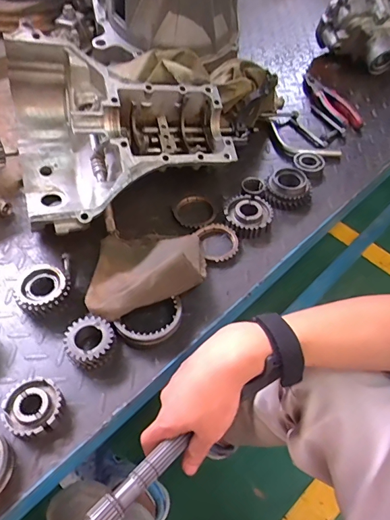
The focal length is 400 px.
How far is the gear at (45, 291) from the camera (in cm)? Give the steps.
Edge pixels: (13, 289), (70, 288)
Physical span ≈ 6.9 cm
Span in the image = √((70 - 13)² + (289 - 288)²) = 57 px
Depth = focal length × physical span / span in the image = 400 × 6.9 / 57 = 48.4 cm
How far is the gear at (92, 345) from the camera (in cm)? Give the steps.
Edge pixels: (89, 314), (89, 369)
Physical span ≈ 6.1 cm
Span in the image = 369 - 314 = 55 px
Depth = focal length × physical span / span in the image = 400 × 6.1 / 55 = 44.4 cm
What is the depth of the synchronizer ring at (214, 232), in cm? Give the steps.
Edge pixels: (212, 223), (226, 261)
Physical span ≈ 5.6 cm
Span in the image = √((226 - 212)² + (261 - 223)²) = 40 px
Depth = focal length × physical span / span in the image = 400 × 5.6 / 40 = 56.0 cm
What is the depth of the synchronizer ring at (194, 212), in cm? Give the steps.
Edge pixels: (175, 220), (212, 204)
Physical span ≈ 5.9 cm
Span in the image = √((212 - 175)² + (220 - 204)²) = 40 px
Depth = focal length × physical span / span in the image = 400 × 5.9 / 40 = 59.0 cm
